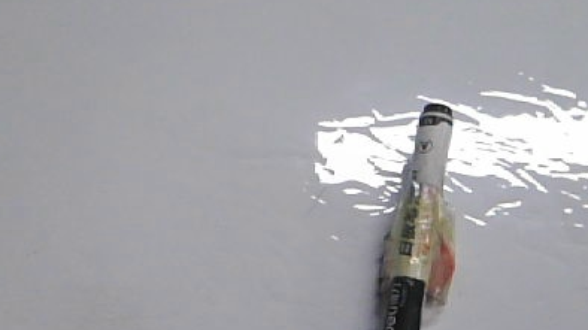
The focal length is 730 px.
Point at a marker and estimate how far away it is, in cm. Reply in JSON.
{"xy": [417, 259], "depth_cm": 29.6}
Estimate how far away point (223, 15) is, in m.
0.369
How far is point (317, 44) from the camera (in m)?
0.364
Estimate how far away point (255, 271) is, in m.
0.320
